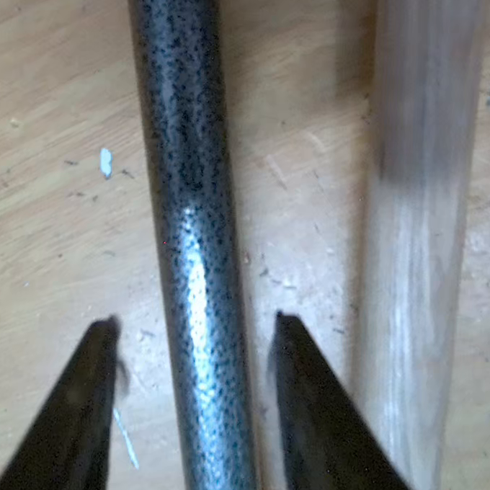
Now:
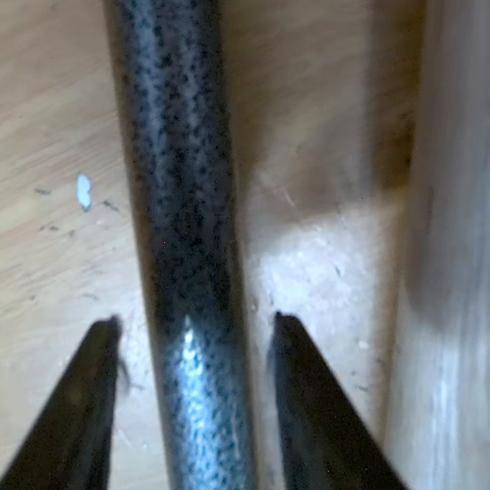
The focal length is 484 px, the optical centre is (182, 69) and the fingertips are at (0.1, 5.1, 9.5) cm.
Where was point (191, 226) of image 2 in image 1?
[195, 173]
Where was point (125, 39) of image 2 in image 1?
[144, 27]
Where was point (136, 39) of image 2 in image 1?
[153, 26]
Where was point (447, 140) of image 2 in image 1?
[392, 108]
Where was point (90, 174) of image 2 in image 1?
[111, 147]
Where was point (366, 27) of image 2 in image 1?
[335, 23]
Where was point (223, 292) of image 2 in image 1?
[219, 229]
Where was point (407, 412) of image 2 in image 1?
[371, 336]
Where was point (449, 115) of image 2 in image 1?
[393, 87]
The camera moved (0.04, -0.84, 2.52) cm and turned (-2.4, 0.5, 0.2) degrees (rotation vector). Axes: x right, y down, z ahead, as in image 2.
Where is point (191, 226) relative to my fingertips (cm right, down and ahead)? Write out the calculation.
Match in image 1: (195, 173)
Lens distortion: small
With the camera's turn undone = (195, 173) rotated by (2.4, -0.5, -0.2) degrees = (191, 152)
Parallax in y = 152 - 226 = -74 px
Pixels from centre = 152 - 69 = 83 px
Depth = (focal length * move down - pixels from centre * move ahead) / parallax = (484 * (-0.84) - 83 * 2.52) / (-74) = (-406.56 - 209.16) / (-74) = -615.72 / (-74) = 8.3 cm
Right of the camera ≈ 0.2 cm
Down from the camera ≈ 2.5 cm
From the fingertips = (right, down, depth) - fingertips = (0.2, 2.5, 8.3) - (0.1, 5.1, 9.5) = (0.1, -2.6, -1.2) cm
Would closing now pinch that exact spot? no
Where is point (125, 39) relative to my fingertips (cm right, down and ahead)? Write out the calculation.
Match in image 1: (144, 27)
Lens distortion: small
With the camera's turn undone = (144, 27) rotated by (2.4, -0.5, -0.2) degrees = (139, 7)
Parallax in y = 7 - 39 = -32 px
Pixels from centre = 7 - 69 = -62 px
Depth = (focal length * move down - pixels from centre * move ahead) / parallax = (484 * (-0.84) - (-62) * 2.52) / (-32) = (-406.56 - (-156.24)) / (-32) = -250.32 / (-32) = 7.8 cm
Right of the camera = (x - centre x) * depth / focal length = (125 - 182) * 7.8 / 484 = -0.9 cm
Down from the camera = (y - centre y) * depth / focal length = (39 - 69) * 7.8 / 484 = -0.5 cm
From the fingertips = (right, down, depth) - fingertips = (-0.9, -0.5, 7.8) - (0.1, 5.1, 9.5) = (-1.0, -5.6, -1.7) cm
Would closing now pinch that exact spot? no
